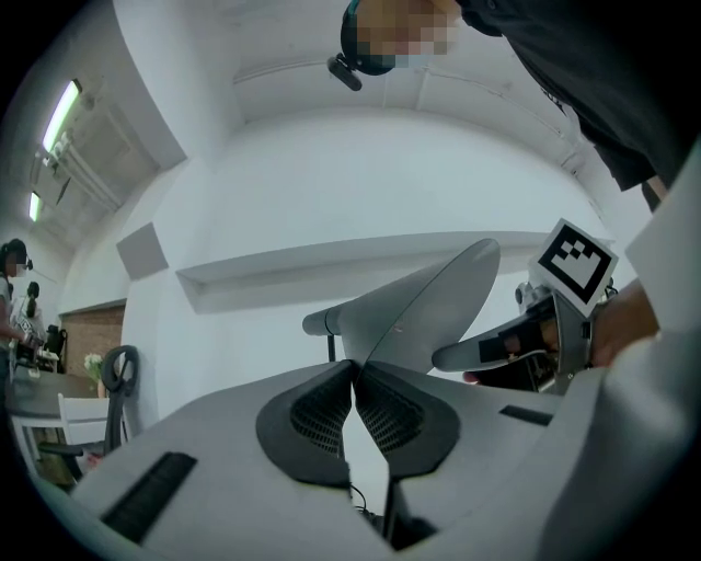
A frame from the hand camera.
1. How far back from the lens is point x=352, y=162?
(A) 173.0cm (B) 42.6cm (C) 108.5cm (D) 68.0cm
(D)
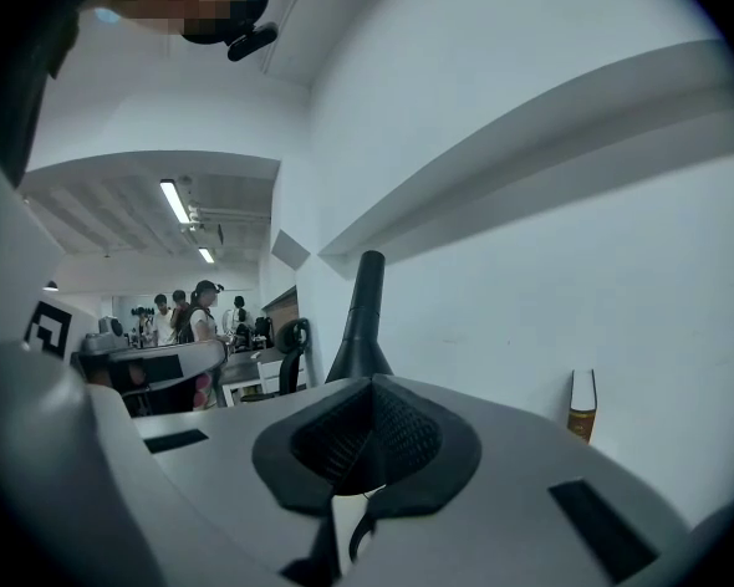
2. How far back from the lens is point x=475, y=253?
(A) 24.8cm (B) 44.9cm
(B)
